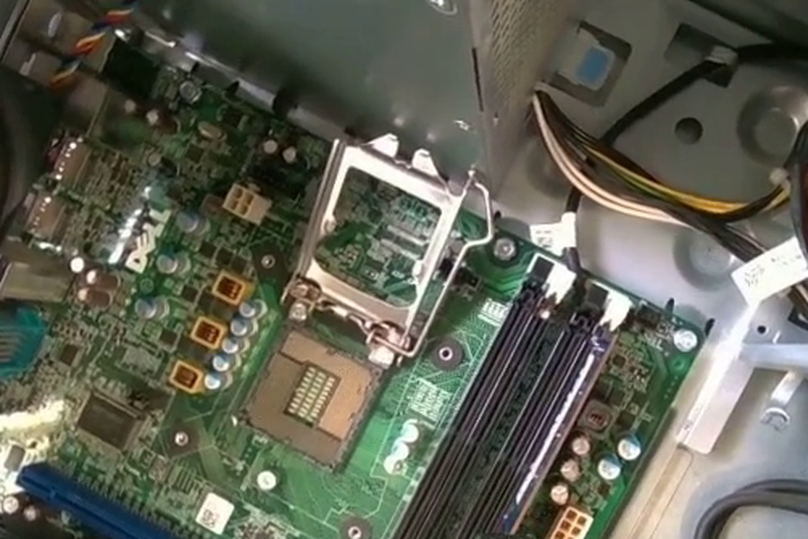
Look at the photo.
**Question:** Keeping the CPU socket where it is, which way must the green board at (141, 302) be moved to reach it, right or left?
(A) left (B) right
**Answer:** B

**Question:** To get to the CPU socket, does the green board at (141, 302) need to travel up or down in the frame?
(A) up (B) down
**Answer:** B

**Question:** Hey, quick question: would the CPU socket be narrow enough for the gripper if the fingers open to 100 mm?
(A) No (B) Yes
**Answer:** B

